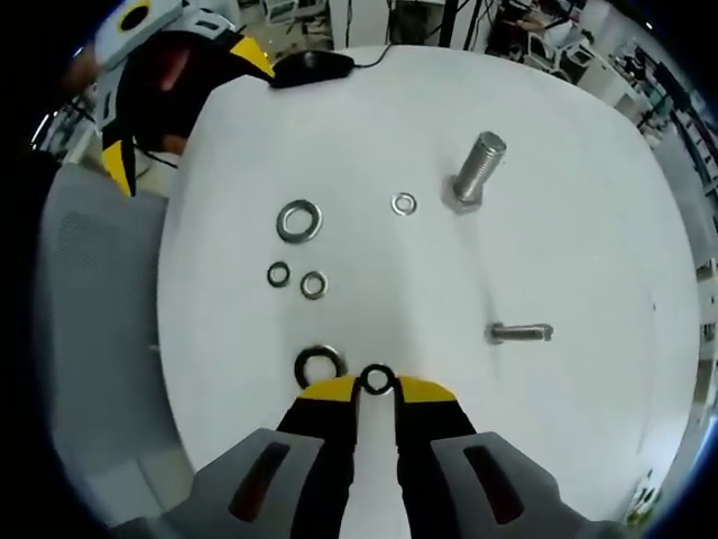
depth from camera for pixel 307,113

20.2 cm

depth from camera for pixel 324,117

19.9 cm

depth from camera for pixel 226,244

17.0 cm

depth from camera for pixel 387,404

14.0 cm

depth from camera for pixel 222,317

15.7 cm

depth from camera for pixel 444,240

16.4 cm

